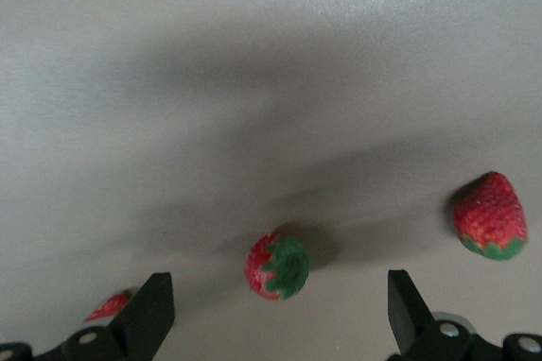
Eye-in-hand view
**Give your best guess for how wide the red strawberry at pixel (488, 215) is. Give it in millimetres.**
29mm.

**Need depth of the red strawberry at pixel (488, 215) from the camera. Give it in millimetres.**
161mm.

